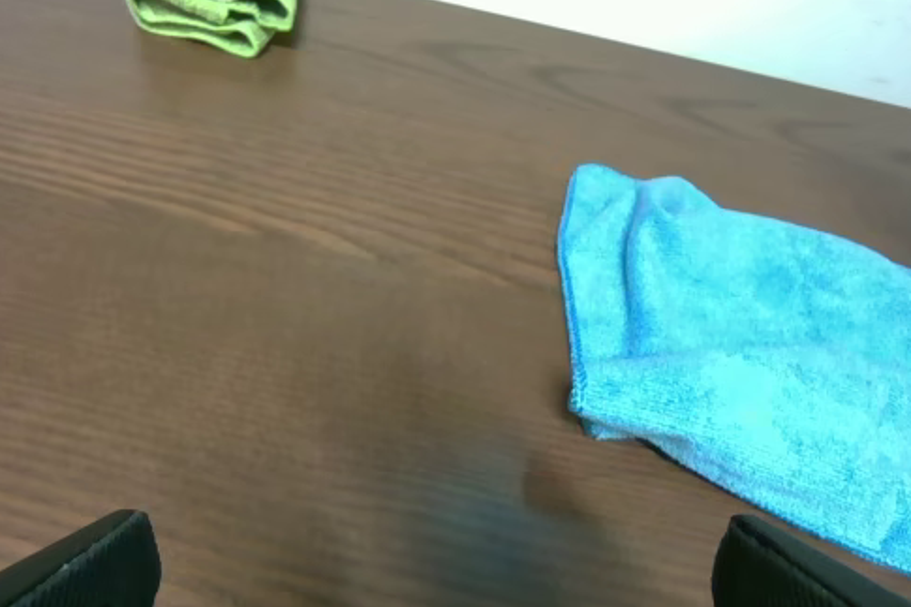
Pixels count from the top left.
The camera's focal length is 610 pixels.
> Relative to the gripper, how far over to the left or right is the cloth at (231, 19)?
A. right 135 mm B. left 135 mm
B.
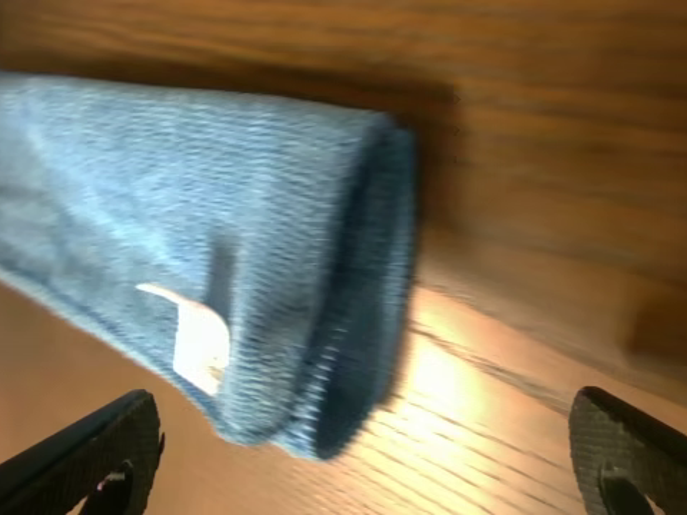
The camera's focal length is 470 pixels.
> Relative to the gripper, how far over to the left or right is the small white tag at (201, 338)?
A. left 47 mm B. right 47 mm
A.
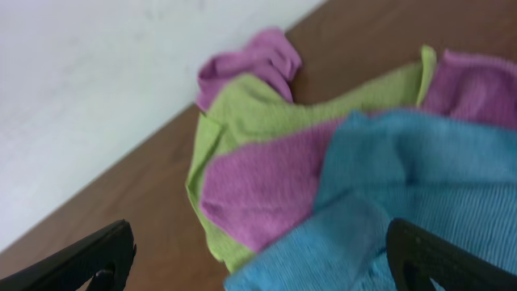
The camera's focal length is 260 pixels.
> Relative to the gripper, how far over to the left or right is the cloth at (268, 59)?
right 15 mm
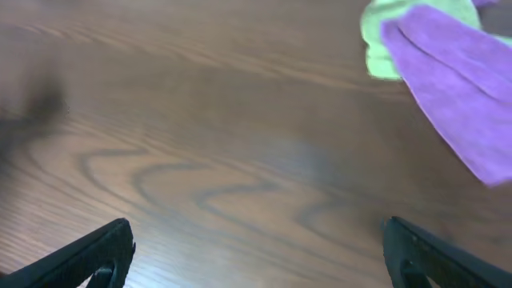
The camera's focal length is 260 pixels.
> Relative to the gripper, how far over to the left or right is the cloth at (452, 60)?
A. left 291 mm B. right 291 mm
B.
